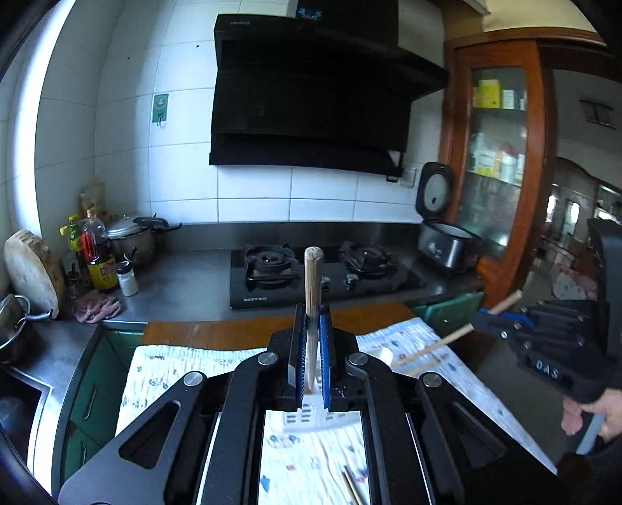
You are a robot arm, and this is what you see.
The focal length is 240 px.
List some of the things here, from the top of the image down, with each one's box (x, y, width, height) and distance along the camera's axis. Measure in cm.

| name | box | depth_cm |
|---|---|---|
| black range hood | [210, 3, 238, 173] | 80.5 |
| metal pot | [107, 216, 75, 50] | 70.4 |
| black rice cooker | [418, 220, 62, 54] | 93.2 |
| black gas stove | [231, 241, 194, 68] | 83.2 |
| white seasoning jar | [116, 261, 22, 36] | 61.1 |

